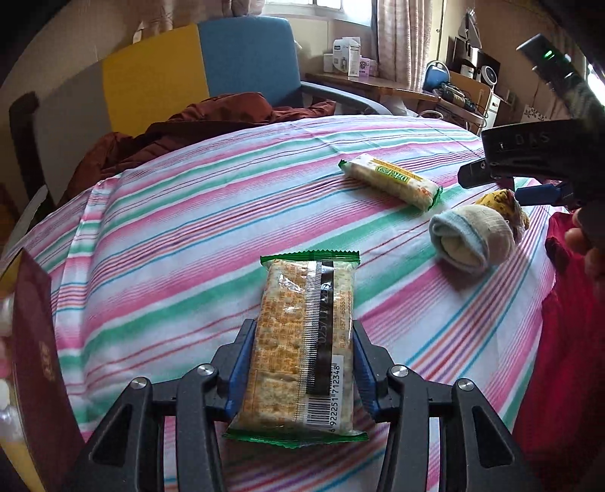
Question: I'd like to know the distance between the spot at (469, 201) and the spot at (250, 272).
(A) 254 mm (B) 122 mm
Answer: A

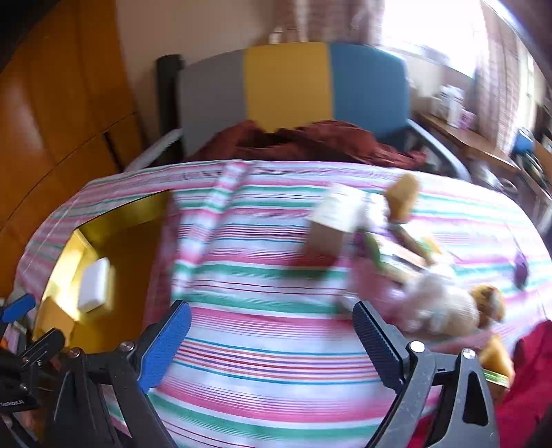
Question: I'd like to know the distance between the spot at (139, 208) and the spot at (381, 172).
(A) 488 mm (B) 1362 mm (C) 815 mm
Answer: A

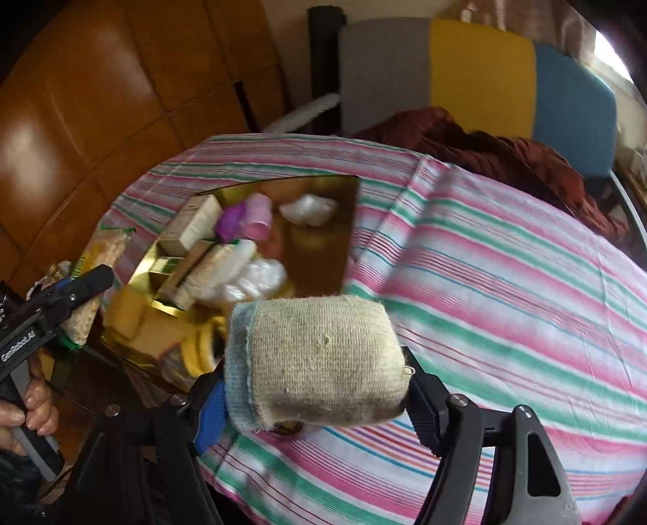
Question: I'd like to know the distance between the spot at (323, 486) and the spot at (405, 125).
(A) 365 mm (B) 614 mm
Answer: B

